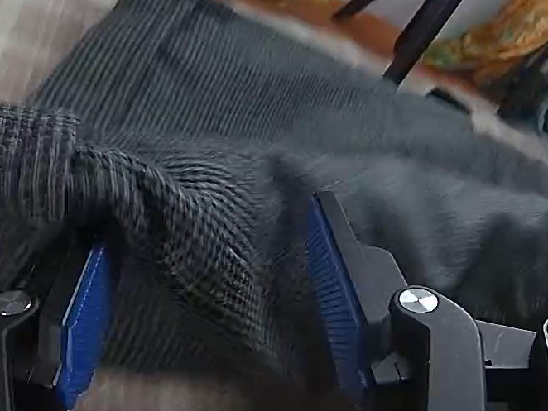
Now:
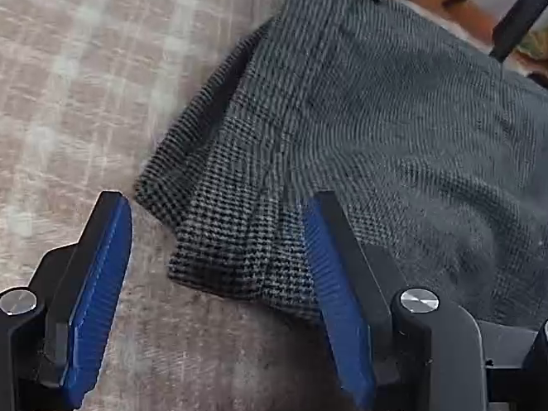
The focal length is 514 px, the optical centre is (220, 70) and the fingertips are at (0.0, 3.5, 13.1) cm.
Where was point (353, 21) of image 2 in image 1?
[182, 43]
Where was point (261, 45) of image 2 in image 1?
[54, 79]
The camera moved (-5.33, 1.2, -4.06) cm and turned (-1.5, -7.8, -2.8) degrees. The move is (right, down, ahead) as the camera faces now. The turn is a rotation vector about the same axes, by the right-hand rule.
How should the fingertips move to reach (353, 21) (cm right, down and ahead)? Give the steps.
Same point in image 1: (182, 43)
Lens distortion: small
Without the rotation = (182, 43) rotated by (1.5, 7.8, 2.8) degrees = (254, 29)
Disparity in x = 254 - 353 = -99 px
Pixels from centre = 254 - 220 = 34 px
Depth = (focal length × move right - pixels from centre × move ahead) / disparity = (514 × (-5.33) - 34 × (-4.06)) / (-99) = (-2739.62 - (-138.04)) / (-99) = -2601.58 / (-99) = 26.3 cm
Right of the camera ≈ 7.0 cm
Down from the camera ≈ -2.6 cm
From the fingertips = (right, down, depth) - fingertips = (7.0, -2.6, 26.3) - (0.0, 3.5, 13.1) = (7.0, -6.1, 13.2) cm
Between the fingers? no
